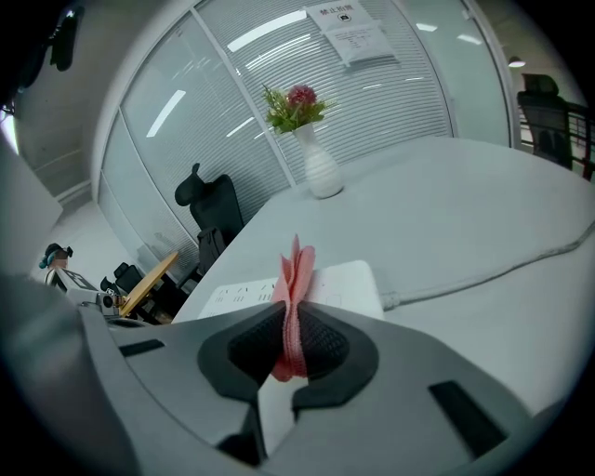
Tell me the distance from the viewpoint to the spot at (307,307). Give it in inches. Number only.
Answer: 3.5
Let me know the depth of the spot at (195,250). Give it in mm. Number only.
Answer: 1258
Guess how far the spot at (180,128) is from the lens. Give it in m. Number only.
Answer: 0.688
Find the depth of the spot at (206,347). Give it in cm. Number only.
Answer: 4.2
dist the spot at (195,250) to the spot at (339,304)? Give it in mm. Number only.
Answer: 1565
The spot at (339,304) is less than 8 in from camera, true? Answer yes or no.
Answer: yes
